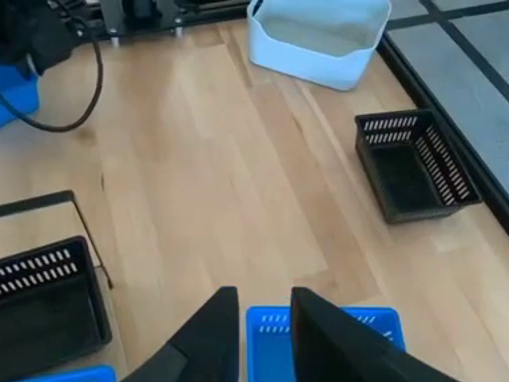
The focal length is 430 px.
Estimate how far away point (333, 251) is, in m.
0.530
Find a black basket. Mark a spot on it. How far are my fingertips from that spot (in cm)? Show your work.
Where the fingertips would meet: pixel (258, 314), depth ≈ 10.9 cm
Black basket: pixel (420, 179), depth ≈ 59.1 cm
Ahead = object depth - fingertip depth = 59.1 - 10.9 = 48.2 cm
Right of the fingertips ≈ 26.9 cm
Down from the fingertips ≈ -10.4 cm
Straight-line distance = √(ahead² + right² + down²) = √(48.2² + 26.9² + (-10.4)²) = 56.2 cm
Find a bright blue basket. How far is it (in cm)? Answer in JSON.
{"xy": [90, 381], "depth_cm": 34.9}
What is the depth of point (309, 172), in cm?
58.7
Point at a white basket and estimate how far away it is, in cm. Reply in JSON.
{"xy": [315, 38], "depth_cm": 72.9}
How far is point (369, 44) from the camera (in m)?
0.660
